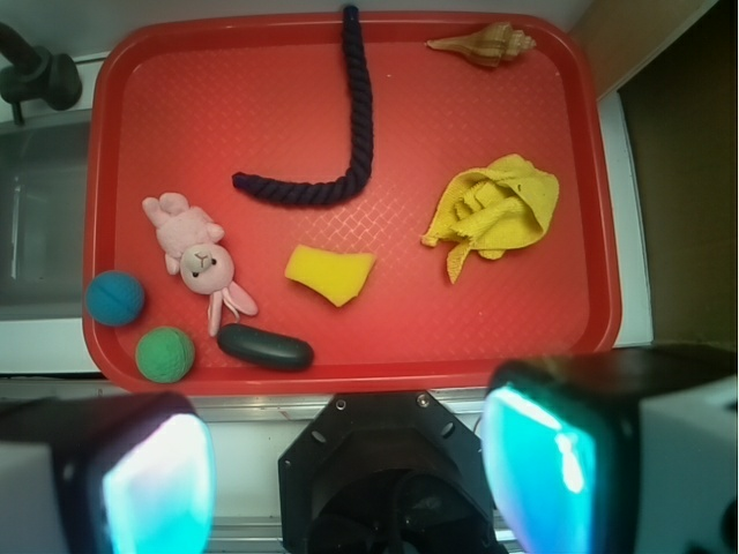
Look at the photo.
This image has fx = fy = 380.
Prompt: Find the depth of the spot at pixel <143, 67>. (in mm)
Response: around 304 millimeters

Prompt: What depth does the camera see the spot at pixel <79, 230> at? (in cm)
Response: around 29.4 centimeters

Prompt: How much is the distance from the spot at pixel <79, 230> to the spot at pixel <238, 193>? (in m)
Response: around 0.134 meters

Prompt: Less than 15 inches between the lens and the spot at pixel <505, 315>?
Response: yes

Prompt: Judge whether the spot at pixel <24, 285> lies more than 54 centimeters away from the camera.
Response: no

